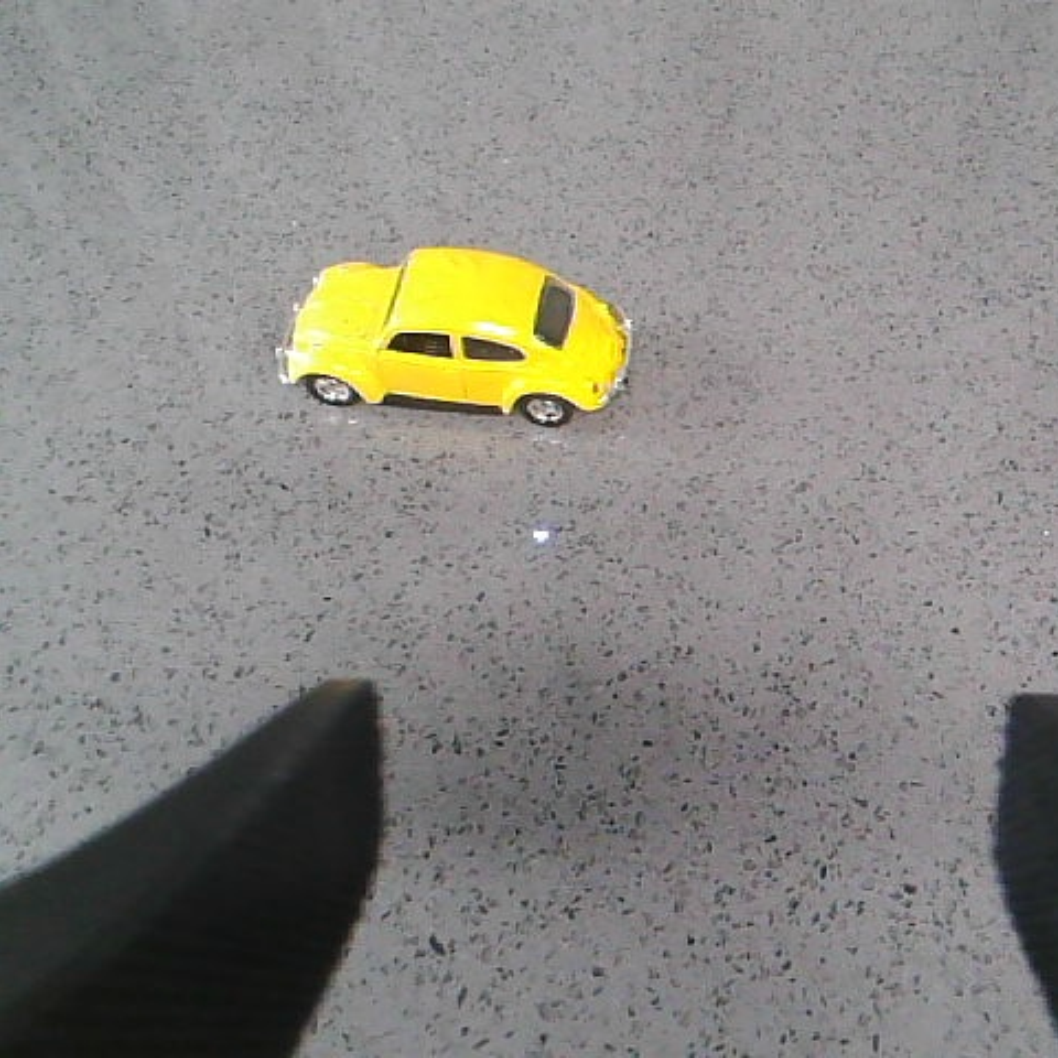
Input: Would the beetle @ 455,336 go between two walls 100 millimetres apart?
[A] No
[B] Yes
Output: B
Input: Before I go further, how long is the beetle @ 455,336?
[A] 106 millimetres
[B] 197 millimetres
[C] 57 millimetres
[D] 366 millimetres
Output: A
